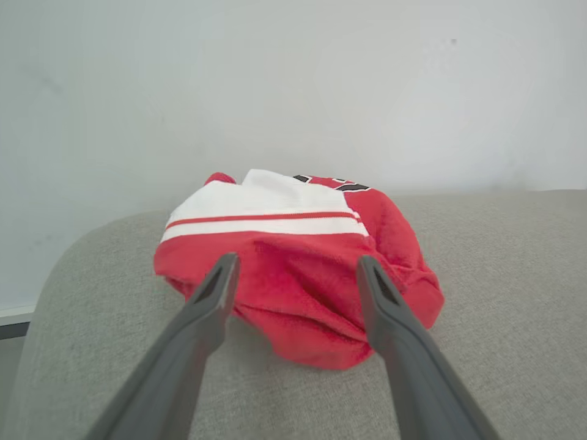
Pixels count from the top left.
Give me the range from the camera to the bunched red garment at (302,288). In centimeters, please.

14.2

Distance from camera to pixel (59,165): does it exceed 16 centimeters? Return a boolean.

true

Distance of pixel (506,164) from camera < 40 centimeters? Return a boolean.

false

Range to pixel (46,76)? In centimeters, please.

32.0

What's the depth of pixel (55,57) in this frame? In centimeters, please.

31.4

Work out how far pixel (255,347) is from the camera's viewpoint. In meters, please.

0.188

